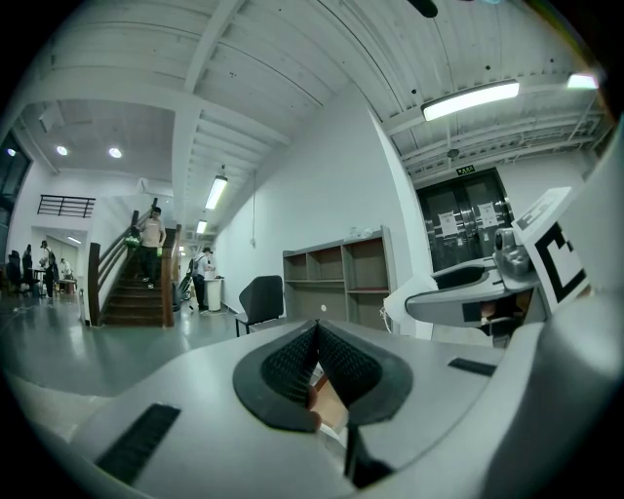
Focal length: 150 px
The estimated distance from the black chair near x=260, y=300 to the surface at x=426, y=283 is 125.5 centimeters.
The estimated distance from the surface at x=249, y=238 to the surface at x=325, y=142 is 172.4 centimeters.
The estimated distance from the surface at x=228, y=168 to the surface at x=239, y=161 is 26.9 centimeters.
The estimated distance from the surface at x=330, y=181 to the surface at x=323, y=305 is 97.2 centimeters.
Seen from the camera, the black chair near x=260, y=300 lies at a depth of 117.6 centimeters.
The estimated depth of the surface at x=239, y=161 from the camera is 199.3 centimeters.
